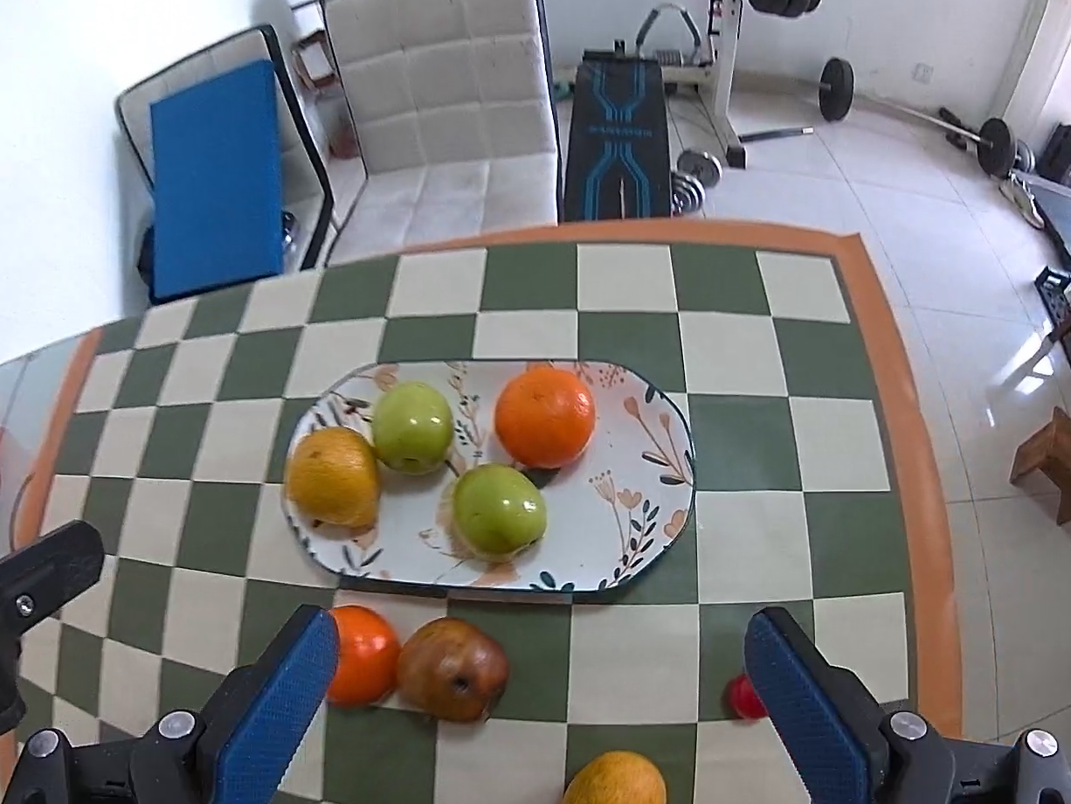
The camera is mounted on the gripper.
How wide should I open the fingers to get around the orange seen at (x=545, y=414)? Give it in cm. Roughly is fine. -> 6 centimeters.
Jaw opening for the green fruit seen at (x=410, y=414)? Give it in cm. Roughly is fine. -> 5 centimeters.
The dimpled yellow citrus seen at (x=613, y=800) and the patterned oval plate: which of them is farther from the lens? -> The patterned oval plate.
